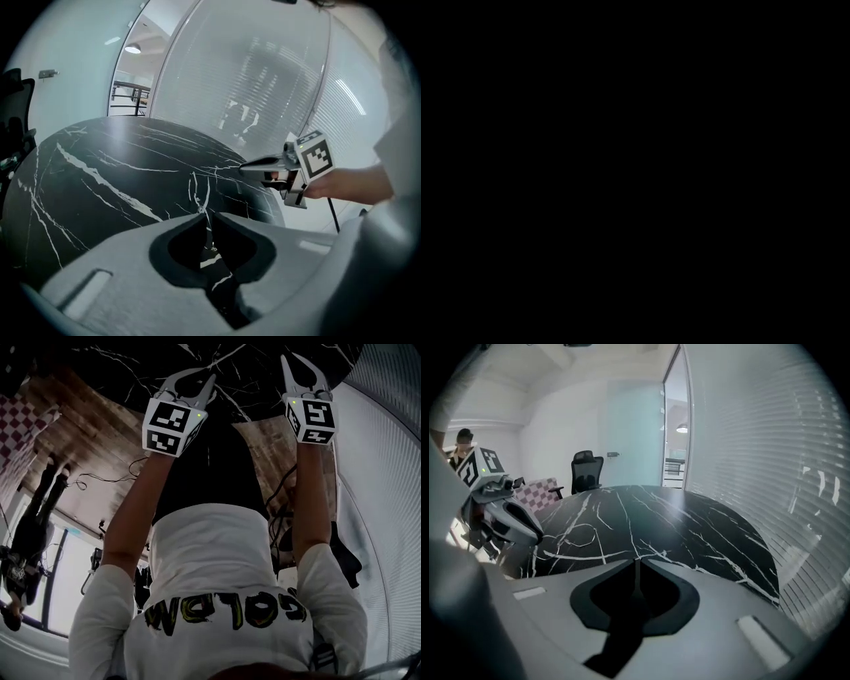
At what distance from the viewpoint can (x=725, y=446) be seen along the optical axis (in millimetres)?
361

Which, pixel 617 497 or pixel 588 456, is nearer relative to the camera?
pixel 617 497

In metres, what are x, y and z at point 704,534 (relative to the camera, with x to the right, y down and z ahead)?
(0.156, 0.055, 0.221)

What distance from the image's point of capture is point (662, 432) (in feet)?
4.441

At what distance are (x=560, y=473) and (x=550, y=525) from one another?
1.986 metres

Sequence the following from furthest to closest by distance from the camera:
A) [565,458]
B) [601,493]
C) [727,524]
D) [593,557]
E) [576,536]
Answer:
[565,458] > [601,493] > [727,524] > [576,536] > [593,557]

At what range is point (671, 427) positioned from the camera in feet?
7.504

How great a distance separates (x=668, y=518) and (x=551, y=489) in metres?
1.421

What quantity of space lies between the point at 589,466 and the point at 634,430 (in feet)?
2.926

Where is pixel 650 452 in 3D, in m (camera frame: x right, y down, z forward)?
(0.178, -0.958, 1.495)

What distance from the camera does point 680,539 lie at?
20.9 cm

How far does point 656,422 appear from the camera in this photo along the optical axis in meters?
1.284

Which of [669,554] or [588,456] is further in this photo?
[588,456]

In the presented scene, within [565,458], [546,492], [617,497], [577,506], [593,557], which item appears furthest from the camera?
[565,458]

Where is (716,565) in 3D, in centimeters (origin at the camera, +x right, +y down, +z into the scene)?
(13.5, 9.5, 14.2)

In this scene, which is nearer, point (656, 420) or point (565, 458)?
point (656, 420)

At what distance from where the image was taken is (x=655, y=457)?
1529mm

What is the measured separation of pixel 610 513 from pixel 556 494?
4.510ft

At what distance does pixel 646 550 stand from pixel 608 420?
191.7 centimetres

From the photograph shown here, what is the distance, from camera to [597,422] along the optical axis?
48.98 inches

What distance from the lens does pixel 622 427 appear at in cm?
130.7

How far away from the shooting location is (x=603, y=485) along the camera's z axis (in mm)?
1707
